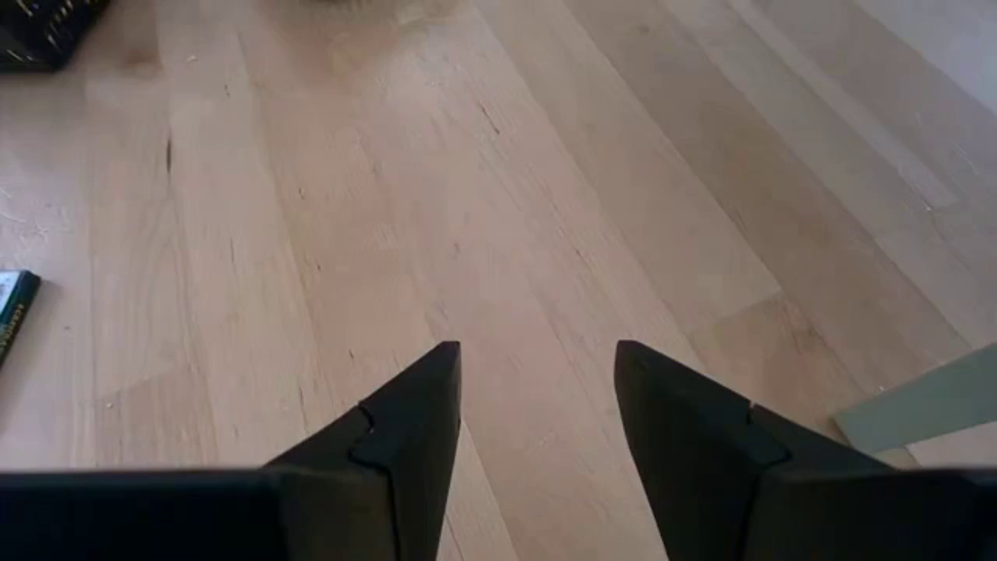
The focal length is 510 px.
Prompt: Is the black basket at pixel (x=33, y=47) within a radius of 15 cm around the gripper fingertips? (yes/no)
Response: no

